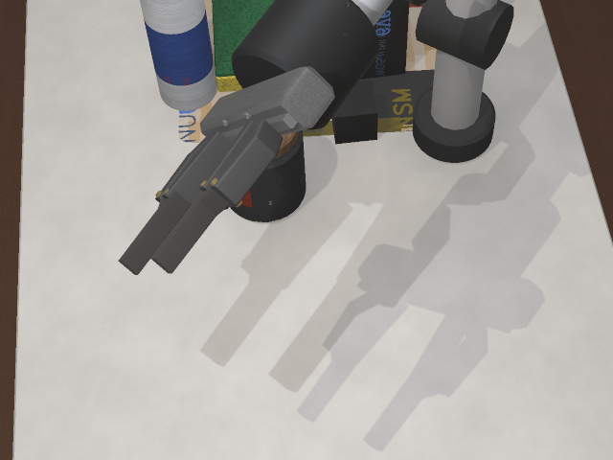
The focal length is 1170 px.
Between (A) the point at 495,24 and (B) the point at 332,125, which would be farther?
(B) the point at 332,125

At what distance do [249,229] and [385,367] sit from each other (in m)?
0.194

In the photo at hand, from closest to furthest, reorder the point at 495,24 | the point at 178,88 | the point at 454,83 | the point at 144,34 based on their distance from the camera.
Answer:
the point at 495,24, the point at 454,83, the point at 178,88, the point at 144,34

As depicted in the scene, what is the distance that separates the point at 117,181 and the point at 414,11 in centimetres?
37.5

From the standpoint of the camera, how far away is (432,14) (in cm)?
102.1

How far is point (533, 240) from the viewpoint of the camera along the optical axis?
1.102m

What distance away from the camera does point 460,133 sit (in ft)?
3.704

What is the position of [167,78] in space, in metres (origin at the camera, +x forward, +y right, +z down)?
(1.163, -0.139, -0.151)

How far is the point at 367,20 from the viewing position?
0.724 meters

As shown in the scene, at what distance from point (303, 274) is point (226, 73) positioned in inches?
9.32

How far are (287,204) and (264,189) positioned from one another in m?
0.042

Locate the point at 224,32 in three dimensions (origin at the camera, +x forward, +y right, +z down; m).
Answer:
(1.218, -0.085, -0.206)

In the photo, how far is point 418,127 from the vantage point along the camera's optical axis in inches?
44.89

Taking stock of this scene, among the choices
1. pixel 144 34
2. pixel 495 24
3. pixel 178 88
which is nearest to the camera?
pixel 495 24

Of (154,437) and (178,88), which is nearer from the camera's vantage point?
(154,437)

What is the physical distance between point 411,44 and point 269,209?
0.886 ft

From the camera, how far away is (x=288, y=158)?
1.050 metres

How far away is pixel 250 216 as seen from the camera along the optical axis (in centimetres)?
111.1

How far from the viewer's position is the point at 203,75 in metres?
1.168

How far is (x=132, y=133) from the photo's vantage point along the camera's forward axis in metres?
1.188

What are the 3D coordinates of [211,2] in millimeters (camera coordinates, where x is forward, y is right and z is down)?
(1284, -105, -250)

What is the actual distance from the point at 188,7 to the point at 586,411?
512 millimetres
